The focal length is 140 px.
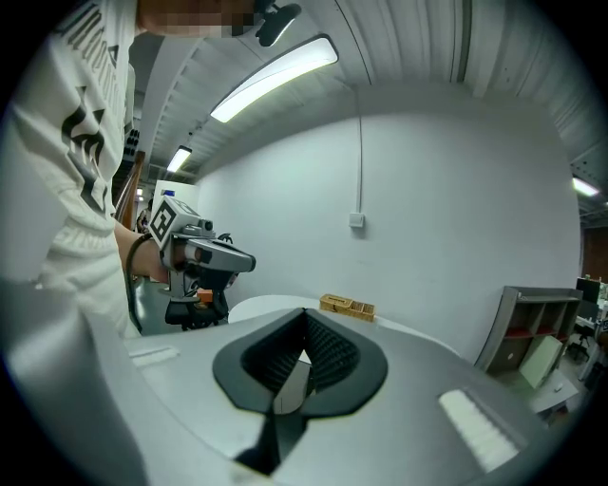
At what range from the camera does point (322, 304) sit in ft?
2.674

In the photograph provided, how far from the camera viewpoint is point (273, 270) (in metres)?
1.332

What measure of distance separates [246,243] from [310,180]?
38.56 inches

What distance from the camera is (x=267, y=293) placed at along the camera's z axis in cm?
136.4

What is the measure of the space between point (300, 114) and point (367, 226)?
1.396m

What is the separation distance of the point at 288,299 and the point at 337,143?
1.296 m

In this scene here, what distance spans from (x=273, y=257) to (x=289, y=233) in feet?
0.972

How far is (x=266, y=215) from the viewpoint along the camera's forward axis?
141.2cm

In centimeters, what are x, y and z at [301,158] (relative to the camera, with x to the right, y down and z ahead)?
(-3.3, -76.0, 121.9)

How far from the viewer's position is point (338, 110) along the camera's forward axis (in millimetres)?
1034

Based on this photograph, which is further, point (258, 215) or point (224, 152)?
point (224, 152)

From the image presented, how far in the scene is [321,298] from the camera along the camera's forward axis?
0.853 m

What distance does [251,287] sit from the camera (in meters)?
1.497

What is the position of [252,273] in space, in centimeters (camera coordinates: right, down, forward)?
(-57.8, 36.7, 149.5)

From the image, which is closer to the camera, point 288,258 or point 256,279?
point 288,258

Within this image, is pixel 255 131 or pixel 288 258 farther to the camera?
pixel 255 131

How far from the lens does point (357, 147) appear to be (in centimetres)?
95.1
